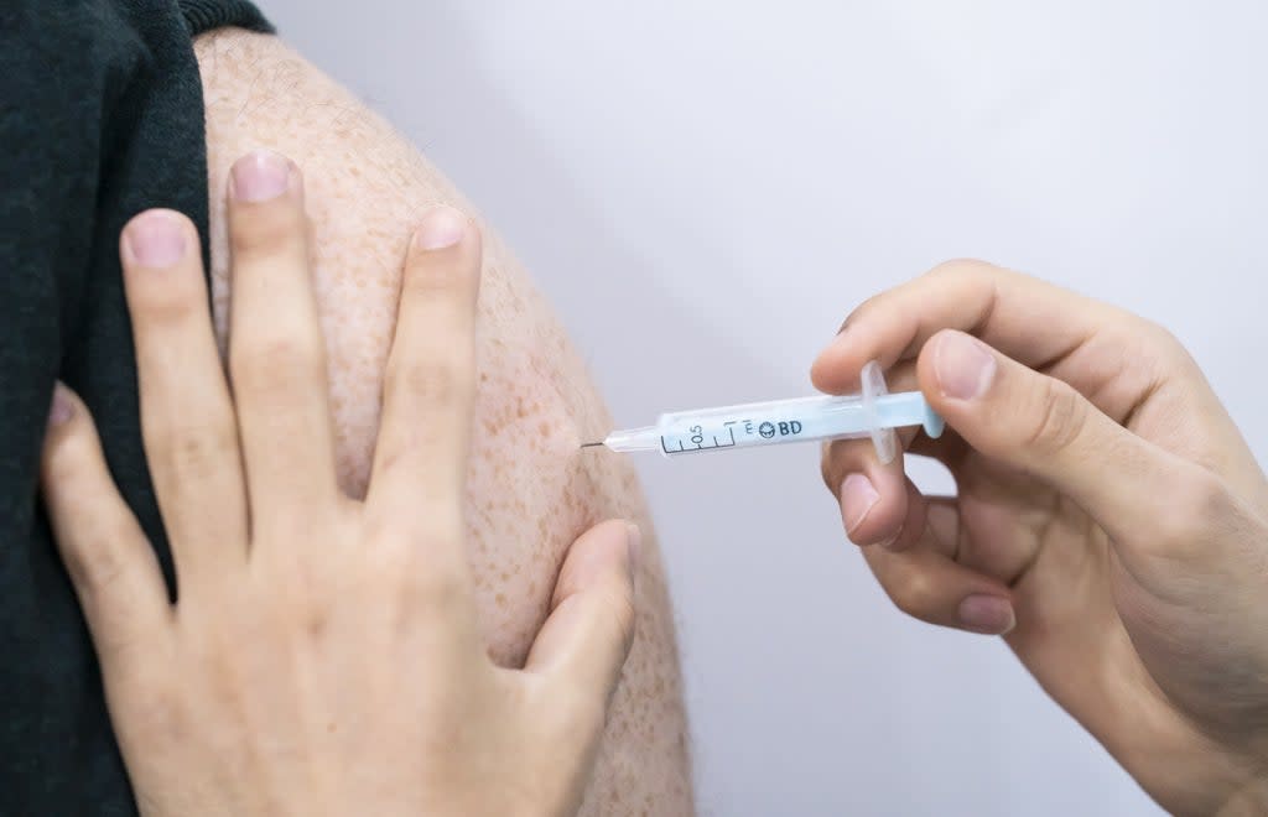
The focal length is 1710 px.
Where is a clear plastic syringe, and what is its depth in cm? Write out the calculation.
Position in the image: (788, 422)
Opposite edges: (585, 445), (933, 410)
Size in the image = sqrt((933 - 585)^2 + (445 - 410)^2) = 350 px
Physical size ≈ 8.2 cm
Depth = focal length * physical size / size in the image = 1710 * 8.2 / 350 = 40.1 cm
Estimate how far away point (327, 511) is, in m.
0.330
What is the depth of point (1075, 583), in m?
0.465
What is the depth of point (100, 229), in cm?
33.2
